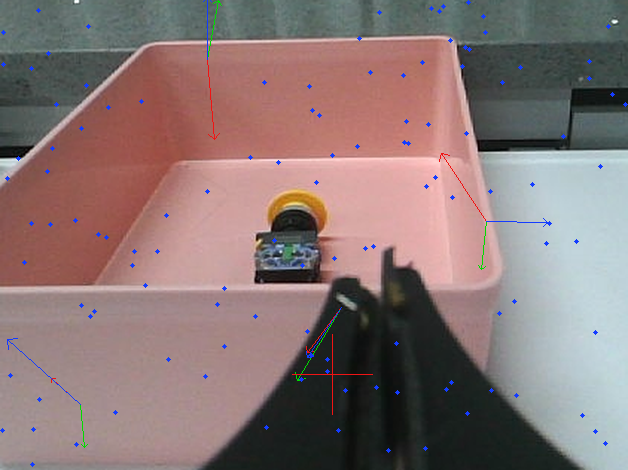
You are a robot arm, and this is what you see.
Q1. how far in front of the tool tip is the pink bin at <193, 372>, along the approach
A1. 15.0 cm

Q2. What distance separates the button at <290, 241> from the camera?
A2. 43.4 cm

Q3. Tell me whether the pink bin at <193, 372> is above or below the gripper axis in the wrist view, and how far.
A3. Down by 12.8 cm

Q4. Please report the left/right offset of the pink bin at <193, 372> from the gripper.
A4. Left by 7.5 cm

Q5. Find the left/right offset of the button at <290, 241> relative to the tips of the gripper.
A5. Left by 4.9 cm

